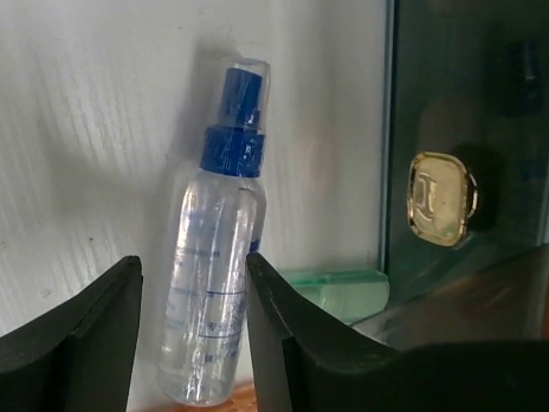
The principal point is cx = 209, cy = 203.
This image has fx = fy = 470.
Prompt: Can you work out the 3D position of the bottle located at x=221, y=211 relative to the camera? Please use x right, y down, z forward and give the numbers in inches.
Response: (0.2, 0.1, 6.5)

